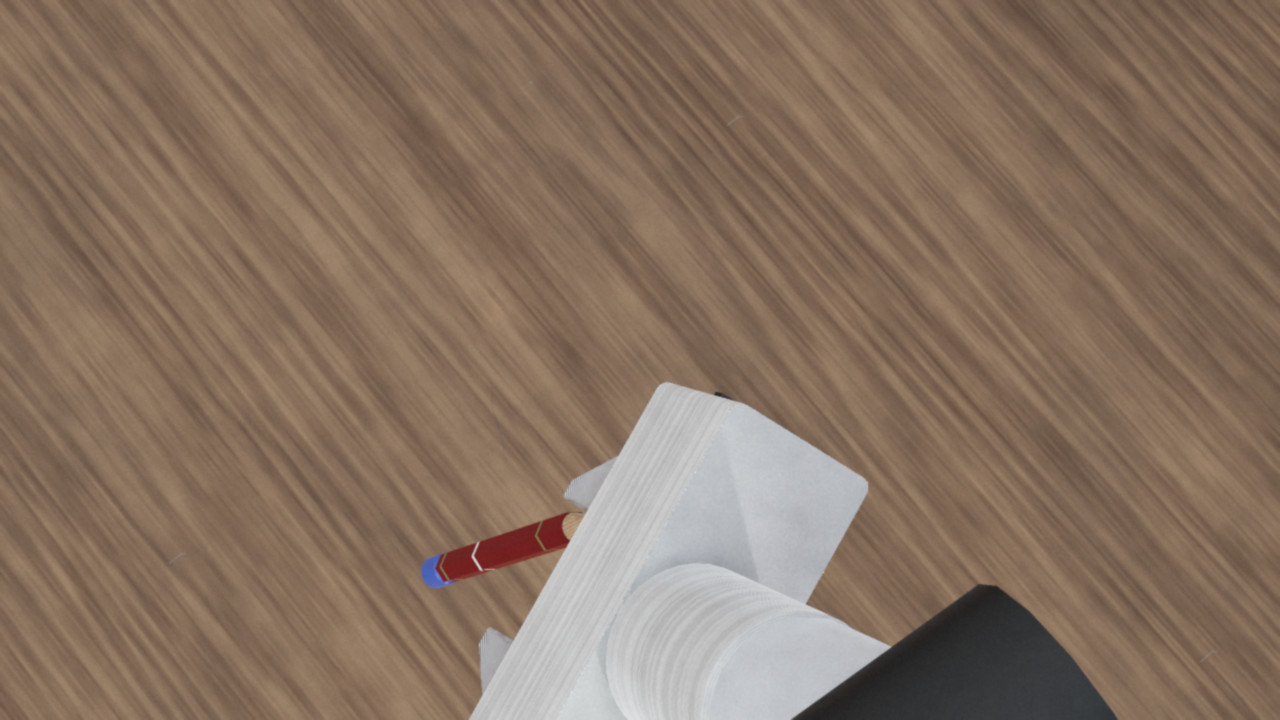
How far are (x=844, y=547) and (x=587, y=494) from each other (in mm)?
392

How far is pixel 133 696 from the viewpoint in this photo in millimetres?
1068

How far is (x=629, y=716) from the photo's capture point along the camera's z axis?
61.4cm

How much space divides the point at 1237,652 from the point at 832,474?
0.494m

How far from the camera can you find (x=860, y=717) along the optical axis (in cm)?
48.1

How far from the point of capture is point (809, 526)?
0.636m

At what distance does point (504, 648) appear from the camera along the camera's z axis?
69.9cm

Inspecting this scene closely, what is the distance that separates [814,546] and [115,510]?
529 millimetres

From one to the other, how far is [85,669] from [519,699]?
0.478 meters

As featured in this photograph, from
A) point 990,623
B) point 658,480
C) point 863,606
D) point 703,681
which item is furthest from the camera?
point 863,606

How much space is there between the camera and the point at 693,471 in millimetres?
625

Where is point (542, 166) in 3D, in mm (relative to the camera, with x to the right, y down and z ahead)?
(-44, -88, 1129)

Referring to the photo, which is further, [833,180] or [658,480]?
[833,180]

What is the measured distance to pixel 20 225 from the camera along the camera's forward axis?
1.121m

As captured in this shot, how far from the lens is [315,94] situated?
113.7cm

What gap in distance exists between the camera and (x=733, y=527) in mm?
629

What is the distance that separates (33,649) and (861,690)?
2.174ft

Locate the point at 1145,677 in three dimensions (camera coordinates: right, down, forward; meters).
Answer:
(0.218, 0.137, 1.071)

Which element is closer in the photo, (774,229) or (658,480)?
(658,480)

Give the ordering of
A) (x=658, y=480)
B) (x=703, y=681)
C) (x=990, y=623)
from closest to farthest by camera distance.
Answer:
(x=990, y=623) < (x=703, y=681) < (x=658, y=480)

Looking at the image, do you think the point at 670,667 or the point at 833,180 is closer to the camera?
the point at 670,667

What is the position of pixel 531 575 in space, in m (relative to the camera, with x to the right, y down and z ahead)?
(-0.047, 0.094, 1.082)

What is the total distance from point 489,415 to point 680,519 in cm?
48.3
